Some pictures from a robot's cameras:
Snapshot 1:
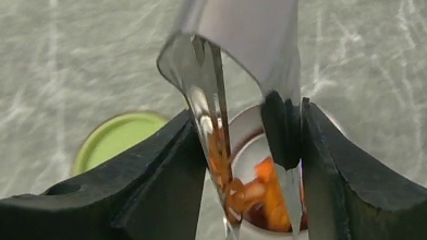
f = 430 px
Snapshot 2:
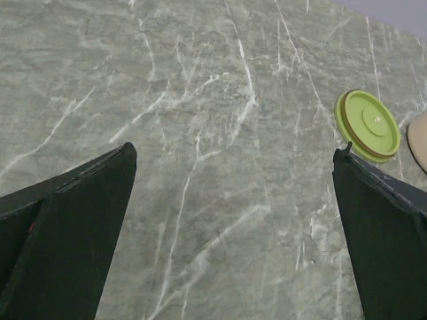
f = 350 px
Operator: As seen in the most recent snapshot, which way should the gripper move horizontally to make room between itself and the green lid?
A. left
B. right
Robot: A
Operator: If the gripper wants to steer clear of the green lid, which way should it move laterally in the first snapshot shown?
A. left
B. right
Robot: B
